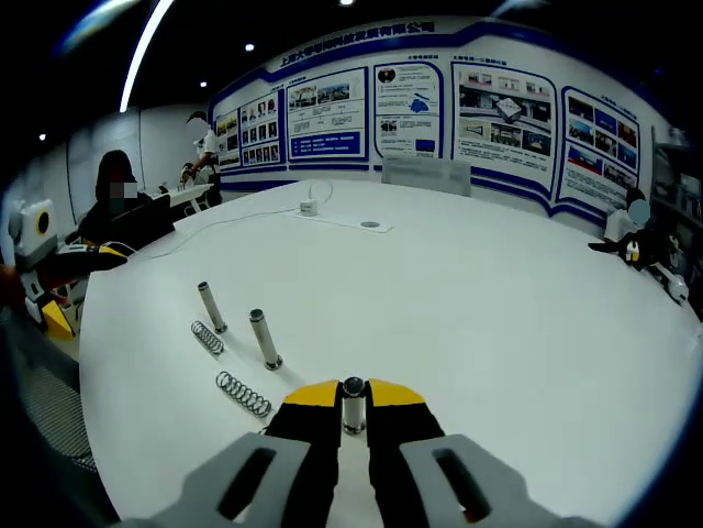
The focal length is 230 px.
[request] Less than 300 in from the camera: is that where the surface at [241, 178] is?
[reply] yes
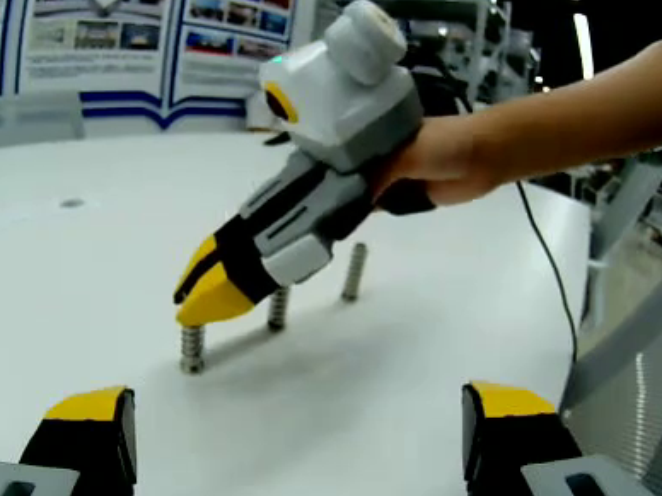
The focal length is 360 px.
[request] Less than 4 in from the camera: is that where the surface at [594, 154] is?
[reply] no
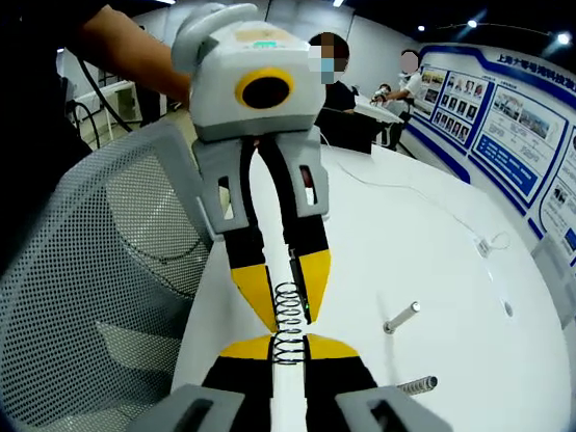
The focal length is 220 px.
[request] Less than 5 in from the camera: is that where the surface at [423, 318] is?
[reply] no
